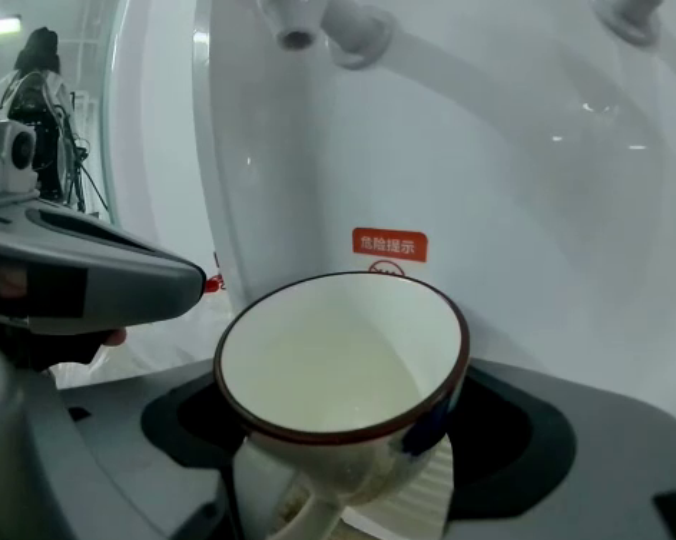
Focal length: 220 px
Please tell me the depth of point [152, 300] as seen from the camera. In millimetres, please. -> 75 millimetres.
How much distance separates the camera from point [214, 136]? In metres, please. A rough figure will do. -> 0.09 metres.
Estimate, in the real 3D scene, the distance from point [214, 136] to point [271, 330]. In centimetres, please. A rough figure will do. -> 10 centimetres.
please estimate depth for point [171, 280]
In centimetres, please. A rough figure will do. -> 8 centimetres.
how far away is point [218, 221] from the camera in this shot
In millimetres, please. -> 106 millimetres.
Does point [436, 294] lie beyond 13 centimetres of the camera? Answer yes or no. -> No.
